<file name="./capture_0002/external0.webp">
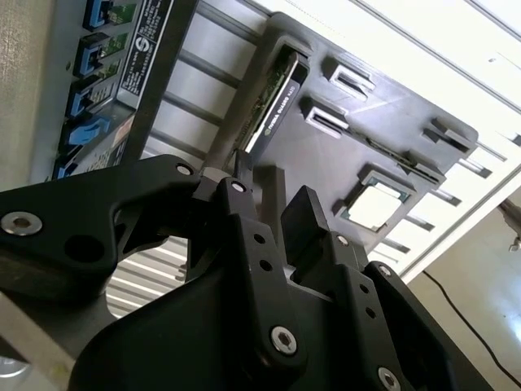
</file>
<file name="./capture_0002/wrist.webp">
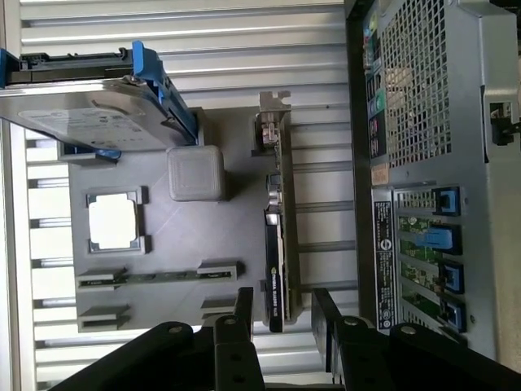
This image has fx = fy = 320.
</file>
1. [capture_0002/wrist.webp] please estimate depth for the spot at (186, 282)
The camera is 30.9 cm from the spot at (186, 282).
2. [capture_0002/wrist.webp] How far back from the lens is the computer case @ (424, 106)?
20.1 cm from the camera.
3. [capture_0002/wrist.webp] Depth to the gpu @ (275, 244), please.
It's about 23.8 cm away.
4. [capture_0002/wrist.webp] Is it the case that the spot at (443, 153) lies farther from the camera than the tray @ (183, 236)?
no
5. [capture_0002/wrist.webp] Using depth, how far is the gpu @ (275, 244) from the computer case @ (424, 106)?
Around 13.5 cm.
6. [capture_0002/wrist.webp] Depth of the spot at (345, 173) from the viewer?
I'd estimate 31.8 cm.
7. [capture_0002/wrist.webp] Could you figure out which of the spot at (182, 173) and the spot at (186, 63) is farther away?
My answer is the spot at (186, 63).
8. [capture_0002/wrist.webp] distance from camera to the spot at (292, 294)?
28.4 cm.
